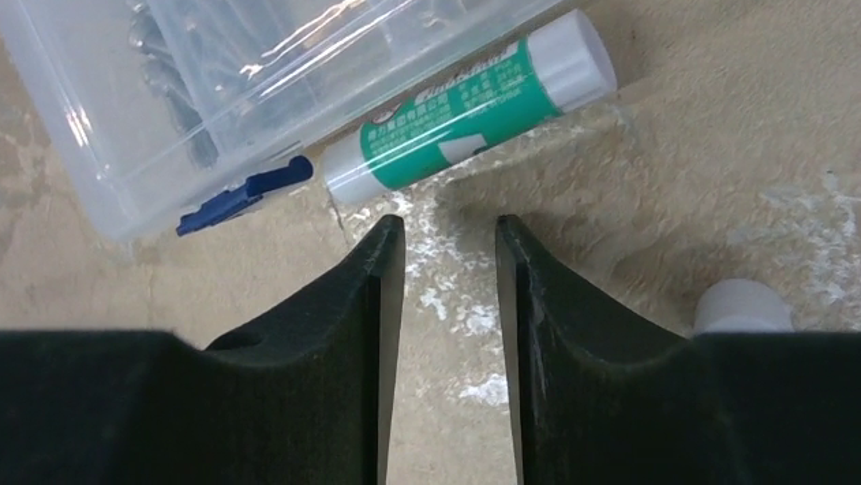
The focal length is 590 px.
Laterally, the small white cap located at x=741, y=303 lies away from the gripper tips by 6.2 centimetres right.
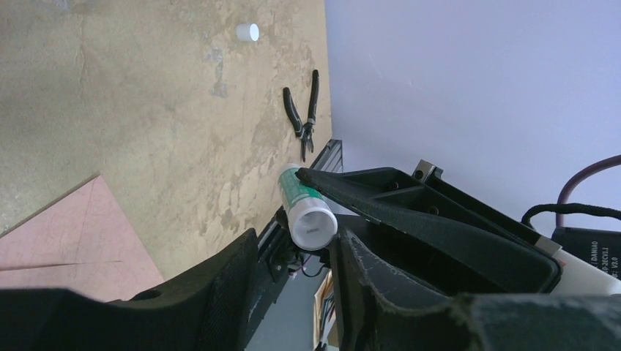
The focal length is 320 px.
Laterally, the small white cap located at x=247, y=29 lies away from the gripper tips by 7.3 centimetres left.
